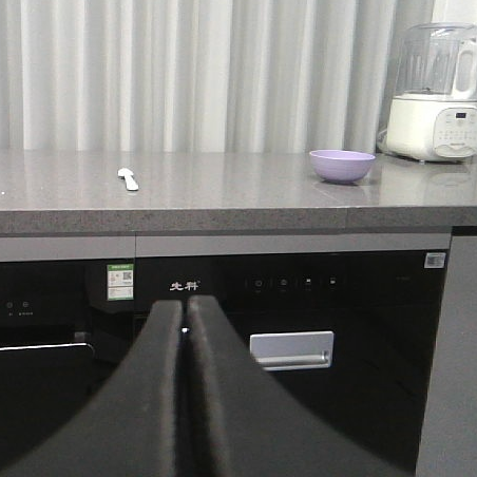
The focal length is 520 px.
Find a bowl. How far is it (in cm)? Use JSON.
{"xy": [339, 166], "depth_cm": 111.4}
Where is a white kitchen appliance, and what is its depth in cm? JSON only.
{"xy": [436, 117], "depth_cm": 134.7}
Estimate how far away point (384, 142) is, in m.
1.526
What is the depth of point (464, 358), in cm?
103.6
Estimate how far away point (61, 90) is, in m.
1.427
